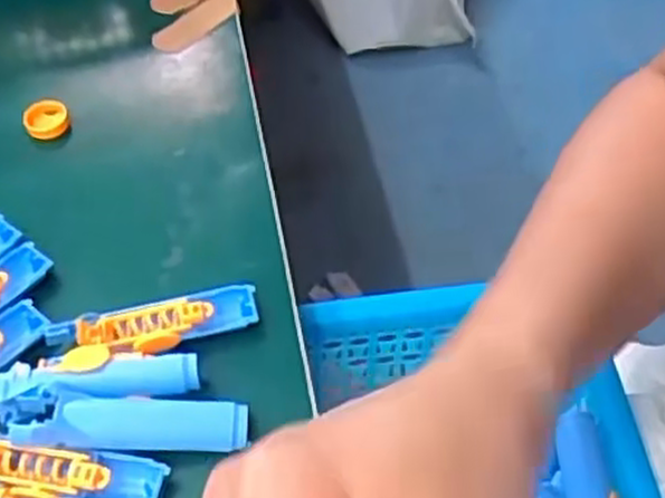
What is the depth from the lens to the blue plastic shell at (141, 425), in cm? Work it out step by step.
Opposite edges: (8, 424), (248, 429)
Actual size parallel to the image plane ≈ 8.1 cm
Apparent size = √((248 − 8)² + (429 − 424)²) = 240 px
Focal length ≈ 860 px
Depth = focal length × actual size ÷ apparent size = 860 × 8.1 ÷ 240 = 29.0 cm
